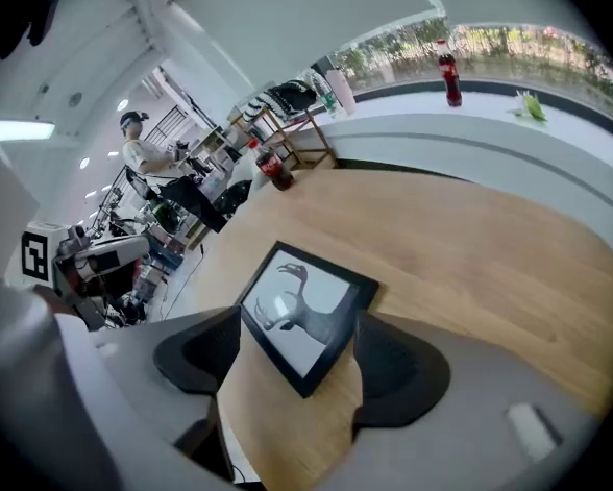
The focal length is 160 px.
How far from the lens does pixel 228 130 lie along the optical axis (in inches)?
88.46

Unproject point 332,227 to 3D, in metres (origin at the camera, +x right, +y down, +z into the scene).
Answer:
(0.044, -0.030, 0.267)

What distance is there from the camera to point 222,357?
0.07 meters

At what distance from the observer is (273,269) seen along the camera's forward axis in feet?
0.93

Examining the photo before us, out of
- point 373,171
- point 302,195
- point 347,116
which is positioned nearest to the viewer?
point 373,171

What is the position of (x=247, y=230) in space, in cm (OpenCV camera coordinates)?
(-17.1, -4.2, 43.8)

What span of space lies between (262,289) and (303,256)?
96 millimetres

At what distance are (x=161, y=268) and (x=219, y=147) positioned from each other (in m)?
2.55

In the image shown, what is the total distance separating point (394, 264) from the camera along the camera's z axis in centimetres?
18.0

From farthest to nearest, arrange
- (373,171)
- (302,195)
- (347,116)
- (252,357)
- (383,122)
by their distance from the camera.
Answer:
(347,116), (383,122), (302,195), (373,171), (252,357)

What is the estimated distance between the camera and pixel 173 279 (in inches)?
82.09

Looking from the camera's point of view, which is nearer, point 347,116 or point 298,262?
point 298,262

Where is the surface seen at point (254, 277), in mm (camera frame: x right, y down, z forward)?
(-101, 64, 297)

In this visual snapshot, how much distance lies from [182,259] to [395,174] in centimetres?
314.8

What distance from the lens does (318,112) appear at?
3.674ft

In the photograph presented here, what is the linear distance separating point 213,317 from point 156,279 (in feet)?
12.60

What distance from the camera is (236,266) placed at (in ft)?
1.21

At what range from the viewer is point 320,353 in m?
0.17

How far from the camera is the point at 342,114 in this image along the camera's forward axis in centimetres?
80.1

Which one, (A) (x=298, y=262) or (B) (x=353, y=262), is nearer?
(B) (x=353, y=262)

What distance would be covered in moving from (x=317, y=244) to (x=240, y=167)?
1825mm

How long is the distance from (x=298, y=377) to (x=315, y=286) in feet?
0.39

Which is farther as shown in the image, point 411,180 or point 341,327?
point 411,180
